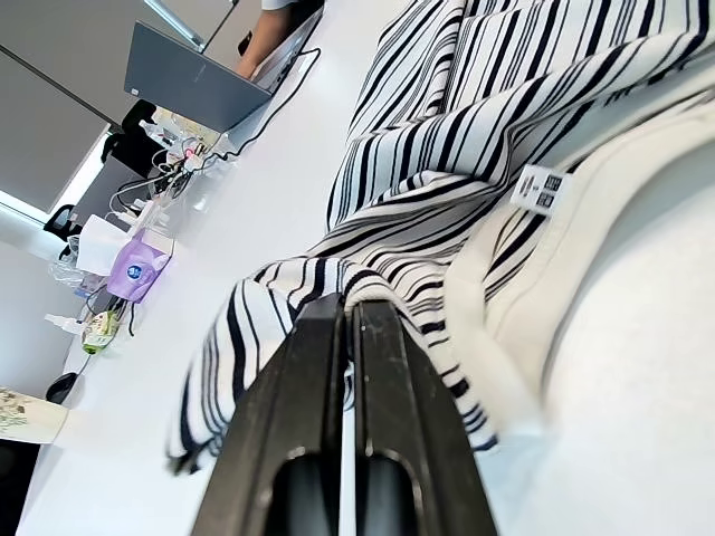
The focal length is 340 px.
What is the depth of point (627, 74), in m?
0.12
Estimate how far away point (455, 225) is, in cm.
14.2
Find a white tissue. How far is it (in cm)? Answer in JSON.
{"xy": [104, 239], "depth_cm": 65.9}
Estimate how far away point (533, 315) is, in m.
0.12
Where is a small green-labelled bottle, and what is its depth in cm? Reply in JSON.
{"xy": [102, 328], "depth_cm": 68.5}
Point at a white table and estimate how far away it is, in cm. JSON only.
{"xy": [280, 213], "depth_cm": 37.8}
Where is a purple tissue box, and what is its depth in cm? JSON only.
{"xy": [137, 271], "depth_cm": 65.0}
